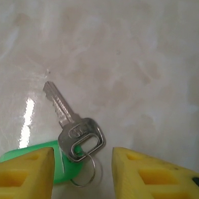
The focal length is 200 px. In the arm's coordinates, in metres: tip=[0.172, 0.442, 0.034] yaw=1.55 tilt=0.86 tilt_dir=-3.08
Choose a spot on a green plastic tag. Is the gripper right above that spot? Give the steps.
Green plastic tag: at (63, 170)
Spot straight below the gripper: (86, 158)
Error right in the image ~ -0.012 m
Error up in the image ~ -0.005 m
Image right, in the arm's axes = (cos(yaw), sin(yaw)) = (cos(1.55), sin(1.55)) = (0.021, 1.000)
Image up, in the arm's axes = (-sin(yaw), cos(yaw)) = (-1.000, 0.021)
Move = error right * image right + error up * image up = -0.012 * (0.021, 1.000) + (-0.005) * (-1.000, 0.021) = (0.005, -0.012) m
New position = tip + move = (0.172, 0.442) + (0.005, -0.012) = (0.177, 0.430) m
Length of the move = sqrt(0.005**2 + (-0.012)**2) = 0.013 m
Lined up (within 0.02 m)? 0.013 < 0.02, so yes
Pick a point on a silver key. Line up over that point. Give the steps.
Silver key: at (77, 133)
Spot straight below the gripper: (86, 158)
Error right in the image ~ -0.004 m
Error up in the image ~ 0.014 m
Image right, in the arm's axes = (cos(yaw), sin(yaw)) = (cos(1.55), sin(1.55)) = (0.021, 1.000)
Image up, in the arm's axes = (-sin(yaw), cos(yaw)) = (-1.000, 0.021)
Move = error right * image right + error up * image up = -0.004 * (0.021, 1.000) + 0.014 * (-1.000, 0.021) = (-0.014, -0.004) m
New position = tip + move = (0.172, 0.442) + (-0.014, -0.004) = (0.158, 0.438) m
Length of the move = sqrt((-0.014)**2 + (-0.004)**2) = 0.015 m
Lined up already (within 0.02 m)? 0.015 < 0.02, so yes
